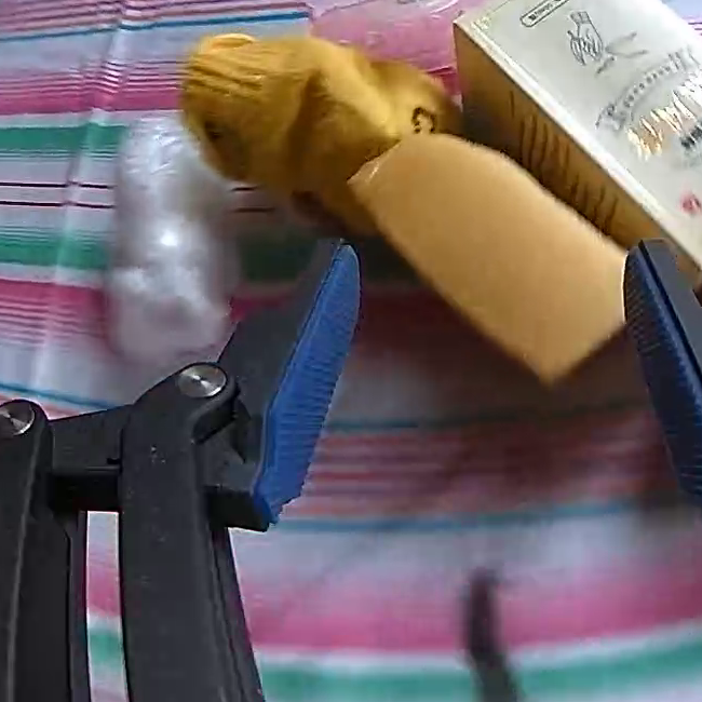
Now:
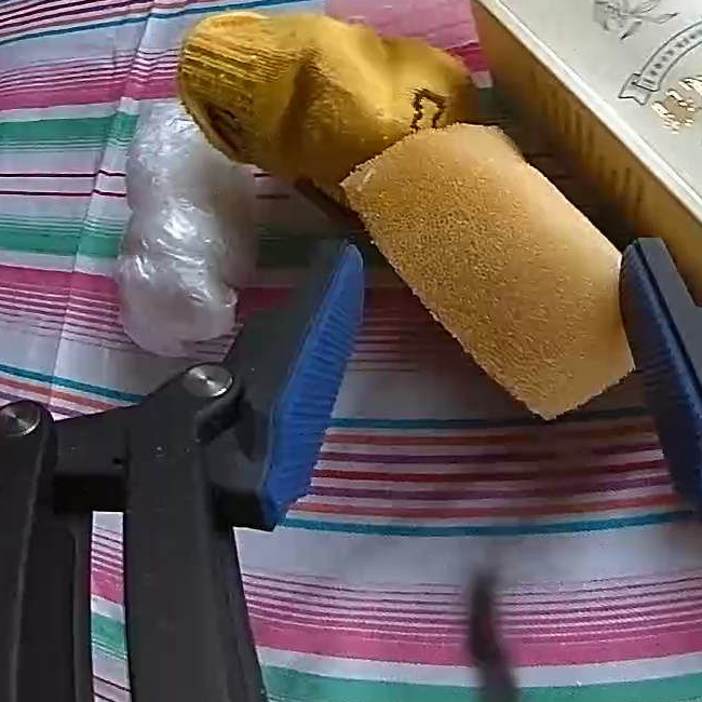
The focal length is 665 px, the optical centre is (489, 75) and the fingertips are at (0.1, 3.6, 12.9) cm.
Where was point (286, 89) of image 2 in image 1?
[292, 107]
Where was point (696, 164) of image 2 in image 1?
[665, 185]
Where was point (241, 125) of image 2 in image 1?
[243, 142]
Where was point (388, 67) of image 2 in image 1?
[383, 87]
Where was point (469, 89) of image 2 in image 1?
[451, 107]
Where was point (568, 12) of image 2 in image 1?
[548, 46]
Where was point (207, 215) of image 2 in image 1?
[197, 228]
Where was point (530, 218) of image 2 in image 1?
[533, 224]
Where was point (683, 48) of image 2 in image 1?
[652, 82]
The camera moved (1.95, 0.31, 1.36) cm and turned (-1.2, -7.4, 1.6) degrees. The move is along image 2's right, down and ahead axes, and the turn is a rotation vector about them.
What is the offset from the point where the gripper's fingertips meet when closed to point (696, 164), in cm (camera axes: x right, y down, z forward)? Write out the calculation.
In image 1: (665, 185)
Lens distortion: small
With the camera's turn undone = (665, 185) rotated by (1.2, 7.4, -1.6) degrees = (763, 169)
Disparity in x = 763 - 696 = 67 px
Pixels from centre = 763 - 489 = 274 px
Depth = (focal length × move right - pixels from centre × move ahead) / disparity = (665 × 1.95 - 274 × 1.36) / 67 = (1296.75 - 372.64) / 67 = 924.11 / 67 = 13.8 cm
Right of the camera ≈ 4.5 cm
Down from the camera ≈ 1.9 cm
From the fingertips = (right, down, depth) - fingertips = (4.5, 1.9, 13.8) - (0.1, 3.6, 12.9) = (4.4, -1.7, 0.9) cm
Between the fingers? maybe
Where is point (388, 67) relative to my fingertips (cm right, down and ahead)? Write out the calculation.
In image 1: (383, 87)
Lens distortion: small
With the camera's turn undone = (383, 87) rotated by (1.2, 7.4, -1.6) degrees = (470, 75)
Disparity in x = 470 - 388 = 82 px
Pixels from centre = 470 - 489 = -19 px
Depth = (focal length × move right - pixels from centre × move ahead) / disparity = (665 × 1.95 - (-19) × 1.36) / 82 = (1296.75 - (-25.84)) / 82 = 1322.59 / 82 = 16.1 cm
Right of the camera = (x - centre x) × depth / focal length = (388 - 489) × 16.1 / 665 = -2.4 cm
Down from the camera = (y - centre y) × depth / focal length = (67 - 75) × 16.1 / 665 = -0.2 cm
From the fingertips = (right, down, depth) - fingertips = (-2.4, -0.2, 16.1) - (0.1, 3.6, 12.9) = (-2.5, -3.8, 3.2) cm
Between the fingers? no
